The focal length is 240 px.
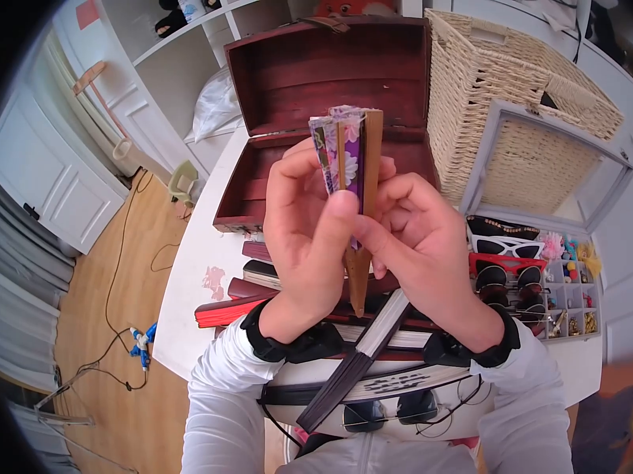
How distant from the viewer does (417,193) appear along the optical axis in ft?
0.495

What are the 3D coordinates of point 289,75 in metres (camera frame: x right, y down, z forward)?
(-0.067, -0.348, 0.437)

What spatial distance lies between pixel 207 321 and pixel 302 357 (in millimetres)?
192

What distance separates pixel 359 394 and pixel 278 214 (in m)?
0.262

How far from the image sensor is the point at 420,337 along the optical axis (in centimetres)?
27.6

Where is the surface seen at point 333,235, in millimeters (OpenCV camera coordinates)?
(9, -1, 128)

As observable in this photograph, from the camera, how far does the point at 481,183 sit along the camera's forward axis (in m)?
0.277

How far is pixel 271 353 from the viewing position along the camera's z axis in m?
0.206

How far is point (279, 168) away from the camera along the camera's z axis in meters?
0.139

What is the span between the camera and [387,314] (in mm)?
276

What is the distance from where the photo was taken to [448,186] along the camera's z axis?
344 millimetres

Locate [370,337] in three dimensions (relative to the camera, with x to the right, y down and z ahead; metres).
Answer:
(0.064, 0.122, 0.272)

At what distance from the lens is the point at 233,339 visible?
0.221m

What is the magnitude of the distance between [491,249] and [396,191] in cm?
27.3

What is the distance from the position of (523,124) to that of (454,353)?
29.2 centimetres

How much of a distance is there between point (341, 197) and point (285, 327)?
0.409 ft

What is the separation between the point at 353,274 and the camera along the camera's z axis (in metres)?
0.204

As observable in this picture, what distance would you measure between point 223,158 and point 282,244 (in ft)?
1.736
